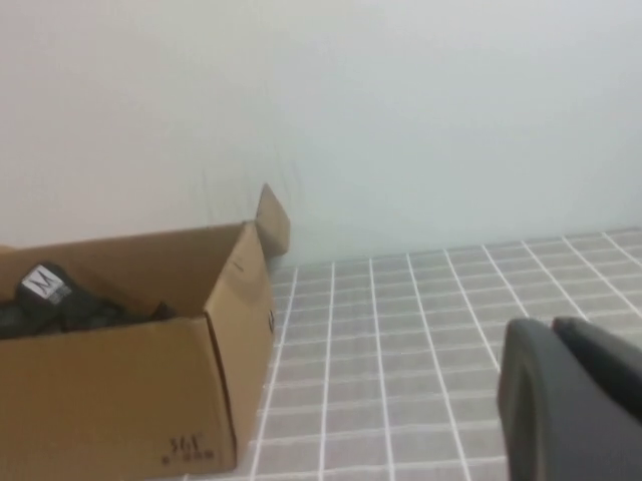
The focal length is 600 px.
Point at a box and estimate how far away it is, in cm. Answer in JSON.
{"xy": [152, 400], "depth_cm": 41.1}
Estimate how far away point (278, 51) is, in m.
0.71
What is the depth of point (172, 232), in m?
0.59
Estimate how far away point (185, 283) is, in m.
0.60
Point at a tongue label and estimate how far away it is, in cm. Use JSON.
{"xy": [41, 281], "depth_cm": 55.4}
